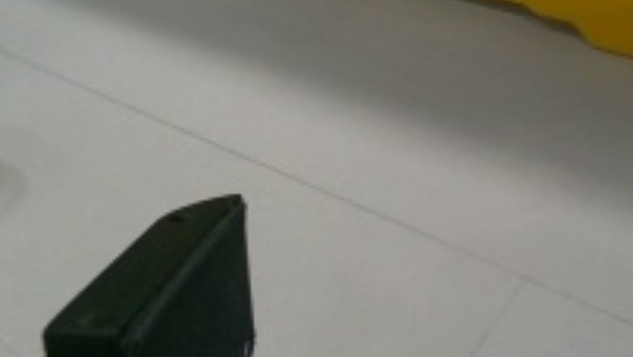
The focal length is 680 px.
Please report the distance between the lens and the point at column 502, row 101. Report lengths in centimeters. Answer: Around 23.8 cm
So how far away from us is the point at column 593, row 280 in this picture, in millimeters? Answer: Around 176 mm
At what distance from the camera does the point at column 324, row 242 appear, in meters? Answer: Around 0.206 m
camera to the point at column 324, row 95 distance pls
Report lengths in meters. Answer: Around 0.262 m
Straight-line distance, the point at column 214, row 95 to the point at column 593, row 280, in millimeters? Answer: Around 163 mm
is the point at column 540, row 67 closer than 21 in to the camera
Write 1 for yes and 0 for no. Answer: 1
